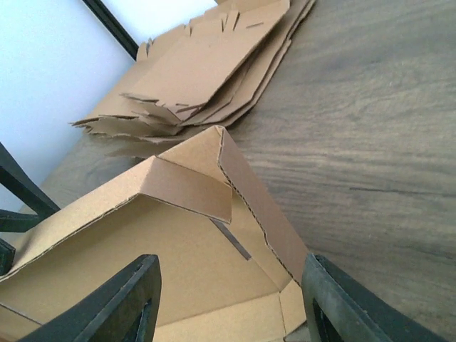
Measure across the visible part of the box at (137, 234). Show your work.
Actual size ≈ 14.7 cm
Endpoints: (30, 234), (296, 234)
Apparent size = 296 - 30 = 266 px
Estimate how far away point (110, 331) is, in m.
0.062
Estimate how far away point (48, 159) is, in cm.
71.1
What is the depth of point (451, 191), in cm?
17.3
